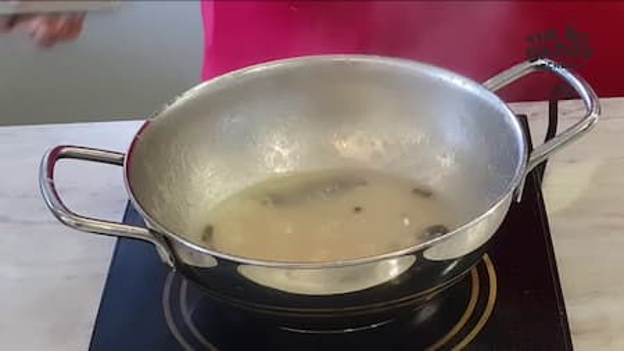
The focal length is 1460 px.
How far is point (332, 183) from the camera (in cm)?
103.0
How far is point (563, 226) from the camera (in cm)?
99.3
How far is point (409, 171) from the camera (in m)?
1.055
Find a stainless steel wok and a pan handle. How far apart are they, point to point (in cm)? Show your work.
Stainless steel wok: at (327, 135), depth ≈ 107.4 cm
Pan handle: at (83, 219), depth ≈ 85.9 cm
Gap across the image ≈ 15.6 cm
Depth gap = 107.4 - 85.9 = 21.5 cm
Total distance = sqrt(gap across the image^2 + depth gap^2) = sqrt(15.6^2 + 21.5^2) = 26.6 cm
